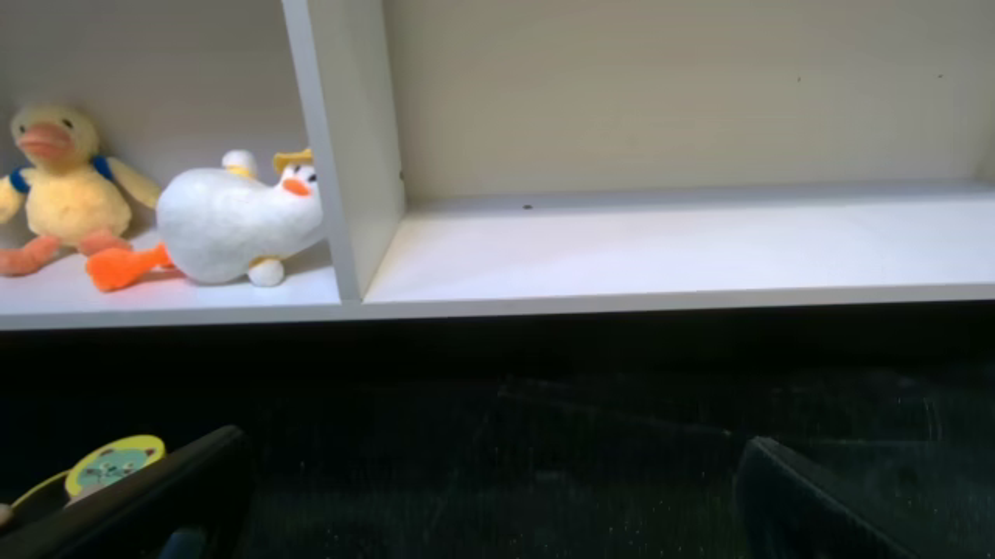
sideways move to the yellow plush duck (cm):
left: 32.1
the yellow plush duck ahead of fingertips along the approach axis (cm):
28.6
